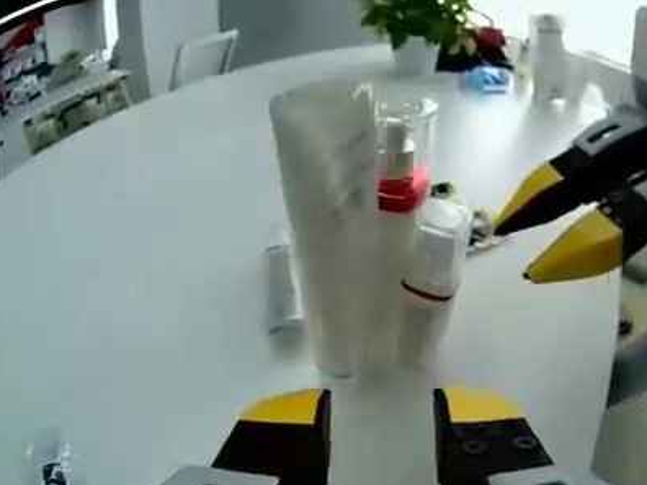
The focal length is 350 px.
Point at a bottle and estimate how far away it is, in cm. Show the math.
Location: (427, 288)
Edge pixels: (404, 277), (457, 290)
Span in pixels = sqrt((457 - 404)**2 + (290 - 277)**2) = 55 px
Actual span ~ 2.7 cm
Depth = focal length * actual span / span in pixels = 350 * 2.7 / 55 = 17.2 cm
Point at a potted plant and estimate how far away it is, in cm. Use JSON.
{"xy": [420, 12], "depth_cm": 80.8}
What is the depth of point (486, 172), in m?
0.457
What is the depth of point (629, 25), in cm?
134.1
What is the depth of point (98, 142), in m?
0.571
